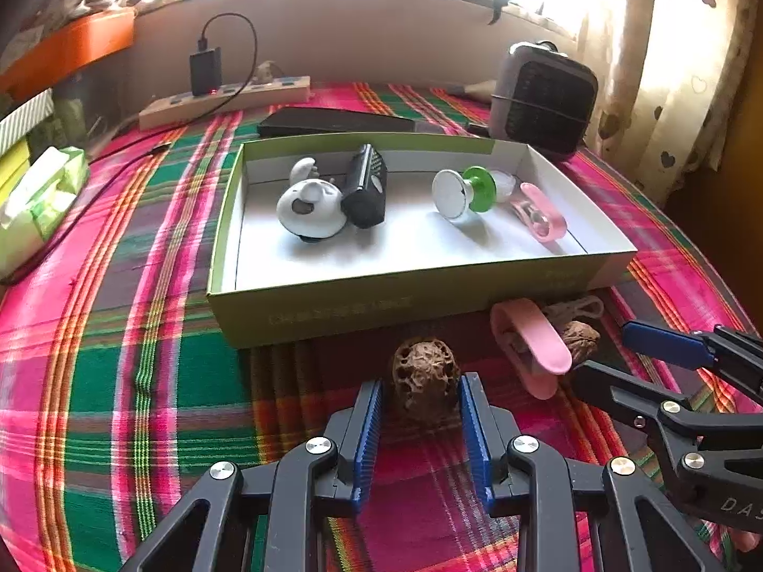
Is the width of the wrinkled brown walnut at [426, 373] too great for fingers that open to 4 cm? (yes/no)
no

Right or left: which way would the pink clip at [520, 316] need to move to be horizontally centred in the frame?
left

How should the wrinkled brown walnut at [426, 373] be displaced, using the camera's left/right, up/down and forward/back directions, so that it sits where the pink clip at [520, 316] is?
right: 4.3 cm, up: 1.8 cm and forward: 3.2 cm

